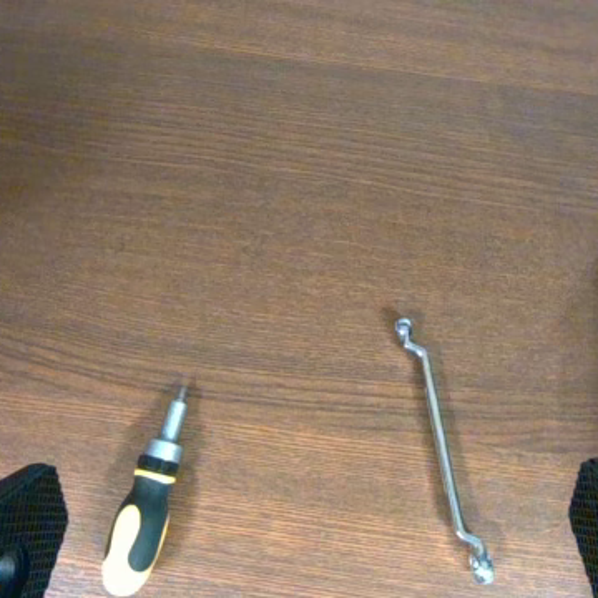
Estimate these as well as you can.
Which one, the screwdriver at pixel (142, 522) or the thin silver wrench at pixel (480, 563), is not the leftmost of the two? -> the thin silver wrench
If the gripper moved sideways into the screwdriver at pixel (142, 522), which side of the gripper, left or right, would lead into the contact, as the camera sees it? -> left
